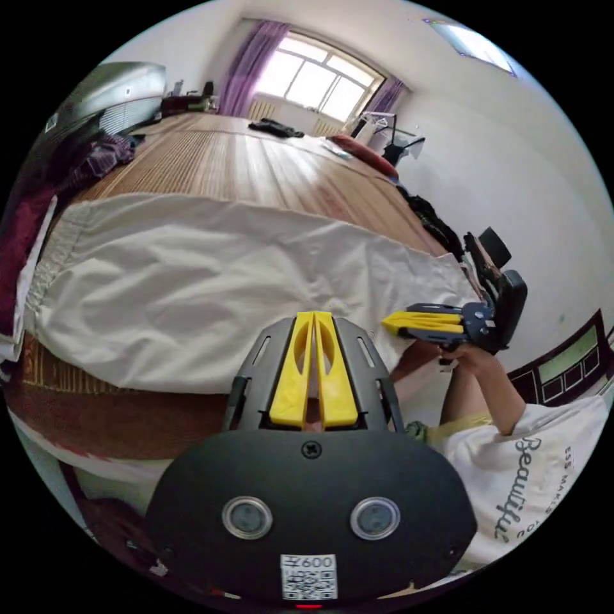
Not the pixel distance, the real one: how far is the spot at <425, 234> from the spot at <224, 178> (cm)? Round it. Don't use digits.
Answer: one hundred thirty-one centimetres
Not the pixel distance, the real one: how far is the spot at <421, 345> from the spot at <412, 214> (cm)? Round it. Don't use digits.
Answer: one hundred twenty-nine centimetres
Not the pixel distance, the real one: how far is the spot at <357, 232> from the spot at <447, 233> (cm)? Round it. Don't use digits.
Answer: one hundred forty-two centimetres
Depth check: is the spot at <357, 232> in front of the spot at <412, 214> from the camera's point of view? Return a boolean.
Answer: true
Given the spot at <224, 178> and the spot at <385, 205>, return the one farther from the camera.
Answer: the spot at <385, 205>
